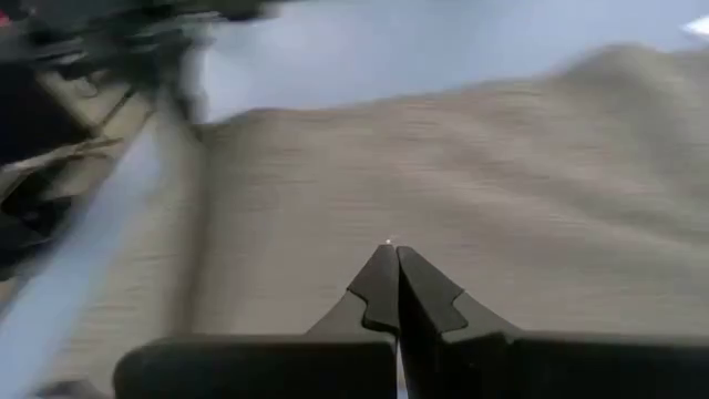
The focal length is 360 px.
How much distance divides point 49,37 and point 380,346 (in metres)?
0.252

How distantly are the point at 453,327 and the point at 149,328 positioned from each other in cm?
23.8

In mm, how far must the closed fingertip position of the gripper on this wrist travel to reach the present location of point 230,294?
171

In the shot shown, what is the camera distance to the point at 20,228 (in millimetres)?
282

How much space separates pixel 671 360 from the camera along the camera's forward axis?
0.033m

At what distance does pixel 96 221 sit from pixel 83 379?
0.499ft

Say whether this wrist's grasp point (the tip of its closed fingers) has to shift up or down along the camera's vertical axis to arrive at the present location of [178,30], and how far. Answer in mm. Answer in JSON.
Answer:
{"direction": "up", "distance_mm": 137}

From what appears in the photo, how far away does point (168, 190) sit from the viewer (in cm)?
31.9

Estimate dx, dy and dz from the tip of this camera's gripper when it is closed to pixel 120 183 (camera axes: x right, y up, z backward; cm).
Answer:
(-23.7, 3.6, -23.4)

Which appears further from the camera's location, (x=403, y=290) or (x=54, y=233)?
(x=54, y=233)

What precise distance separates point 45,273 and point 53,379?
10.5cm

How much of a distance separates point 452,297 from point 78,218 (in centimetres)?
37.1

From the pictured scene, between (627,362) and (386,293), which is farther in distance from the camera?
(386,293)

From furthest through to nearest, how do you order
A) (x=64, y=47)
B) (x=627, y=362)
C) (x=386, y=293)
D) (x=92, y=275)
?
(x=92, y=275) > (x=64, y=47) > (x=386, y=293) > (x=627, y=362)

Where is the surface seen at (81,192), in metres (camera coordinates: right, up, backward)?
(-0.257, 0.008, -0.334)

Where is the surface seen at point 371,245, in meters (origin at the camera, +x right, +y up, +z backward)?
(0.013, -0.031, -0.252)

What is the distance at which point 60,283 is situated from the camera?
0.274 meters

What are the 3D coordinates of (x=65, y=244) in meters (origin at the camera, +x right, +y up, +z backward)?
(-0.247, -0.037, -0.304)

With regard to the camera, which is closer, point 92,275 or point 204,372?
point 204,372

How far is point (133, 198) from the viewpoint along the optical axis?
0.327m

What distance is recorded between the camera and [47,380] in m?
0.218

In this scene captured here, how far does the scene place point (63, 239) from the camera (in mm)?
309

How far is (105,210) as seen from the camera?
1.065 ft

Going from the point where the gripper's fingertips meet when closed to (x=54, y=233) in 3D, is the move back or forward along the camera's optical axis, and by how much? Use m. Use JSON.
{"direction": "forward", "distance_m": 0.200}

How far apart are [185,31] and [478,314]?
269mm

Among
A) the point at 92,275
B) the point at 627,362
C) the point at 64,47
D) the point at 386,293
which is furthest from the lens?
the point at 92,275

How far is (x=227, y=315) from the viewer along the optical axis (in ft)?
0.767
